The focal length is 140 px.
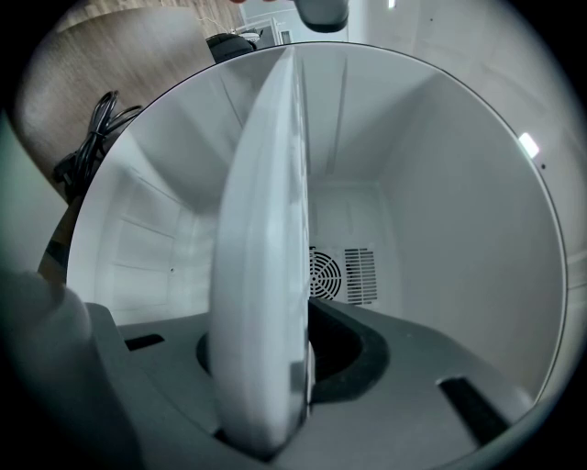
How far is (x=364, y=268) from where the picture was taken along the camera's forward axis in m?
0.19

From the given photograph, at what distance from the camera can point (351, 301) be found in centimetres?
18.2

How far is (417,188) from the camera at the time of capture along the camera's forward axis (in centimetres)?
13.8

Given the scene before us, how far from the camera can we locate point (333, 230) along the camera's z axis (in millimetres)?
218

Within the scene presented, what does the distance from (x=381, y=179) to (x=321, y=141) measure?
13.0 centimetres

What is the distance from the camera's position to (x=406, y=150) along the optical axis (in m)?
0.14

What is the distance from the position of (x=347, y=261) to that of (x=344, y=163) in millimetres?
148

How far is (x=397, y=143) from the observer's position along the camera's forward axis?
0.14 m

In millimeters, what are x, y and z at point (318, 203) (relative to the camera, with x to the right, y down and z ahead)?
(41, -53, 236)

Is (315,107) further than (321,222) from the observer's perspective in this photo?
No

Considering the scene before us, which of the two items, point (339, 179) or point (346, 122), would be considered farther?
point (339, 179)

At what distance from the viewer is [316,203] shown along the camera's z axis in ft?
0.78

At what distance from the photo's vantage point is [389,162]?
0.17 metres

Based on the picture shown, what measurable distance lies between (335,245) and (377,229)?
0.08 metres

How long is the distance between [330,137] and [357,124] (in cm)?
3.6

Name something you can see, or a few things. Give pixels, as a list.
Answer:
- white shelf [261,258]

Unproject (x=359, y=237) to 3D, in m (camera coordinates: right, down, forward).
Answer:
(0.102, 0.006, 0.210)

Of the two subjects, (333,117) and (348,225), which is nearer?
(333,117)
